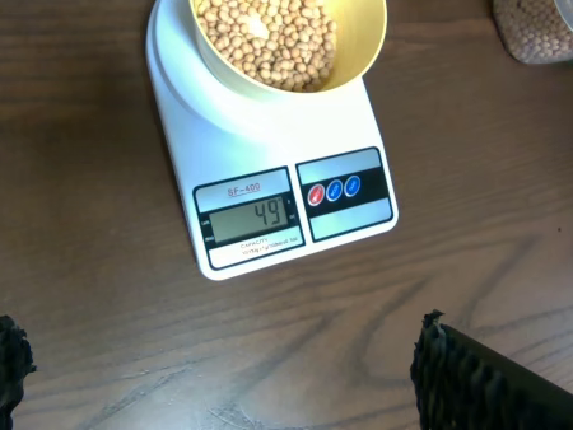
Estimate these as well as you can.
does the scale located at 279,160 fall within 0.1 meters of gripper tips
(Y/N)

N

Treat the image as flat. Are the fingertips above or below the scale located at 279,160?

Below.

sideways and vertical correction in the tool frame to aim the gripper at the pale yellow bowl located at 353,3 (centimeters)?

8.2 centimeters right and 7.1 centimeters up.

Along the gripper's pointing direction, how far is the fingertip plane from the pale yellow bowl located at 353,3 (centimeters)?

Approximately 22.1 centimeters.

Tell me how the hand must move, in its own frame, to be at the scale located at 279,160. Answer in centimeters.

3.7 centimeters right, 2.6 centimeters down and 19.1 centimeters forward.

